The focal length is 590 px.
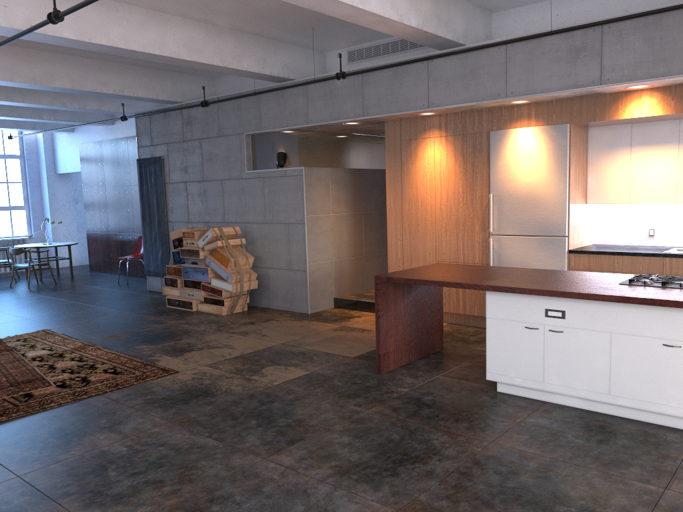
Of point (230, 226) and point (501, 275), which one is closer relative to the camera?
point (501, 275)

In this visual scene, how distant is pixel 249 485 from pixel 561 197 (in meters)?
4.69

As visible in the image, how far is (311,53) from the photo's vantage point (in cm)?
908

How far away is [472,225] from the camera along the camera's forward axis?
7405mm

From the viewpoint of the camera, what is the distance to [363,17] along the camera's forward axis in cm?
584

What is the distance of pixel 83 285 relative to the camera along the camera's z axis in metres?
12.3

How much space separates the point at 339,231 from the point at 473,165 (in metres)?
2.63

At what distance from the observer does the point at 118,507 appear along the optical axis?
3.37 m

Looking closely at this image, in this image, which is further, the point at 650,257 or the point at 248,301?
the point at 248,301

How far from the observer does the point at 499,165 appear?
7.03 m

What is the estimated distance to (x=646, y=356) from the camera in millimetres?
4268

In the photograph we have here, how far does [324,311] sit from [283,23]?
4048 millimetres

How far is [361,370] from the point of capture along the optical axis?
5.86 m

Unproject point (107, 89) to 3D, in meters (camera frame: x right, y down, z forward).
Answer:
(-4.18, -2.89, 9.53)

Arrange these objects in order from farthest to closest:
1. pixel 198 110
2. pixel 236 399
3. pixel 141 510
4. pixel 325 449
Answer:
pixel 198 110 → pixel 236 399 → pixel 325 449 → pixel 141 510

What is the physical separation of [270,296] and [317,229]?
4.45ft

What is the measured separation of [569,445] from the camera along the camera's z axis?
4.01 meters

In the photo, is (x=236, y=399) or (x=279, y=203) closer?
(x=236, y=399)

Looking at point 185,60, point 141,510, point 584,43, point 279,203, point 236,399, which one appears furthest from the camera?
point 279,203

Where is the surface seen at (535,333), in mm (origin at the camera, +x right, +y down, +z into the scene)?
(1367, 520, 4786)

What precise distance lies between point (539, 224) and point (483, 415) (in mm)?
2955

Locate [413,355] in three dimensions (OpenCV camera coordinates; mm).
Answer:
(491, 894, 6131)

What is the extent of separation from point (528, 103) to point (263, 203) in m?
4.24
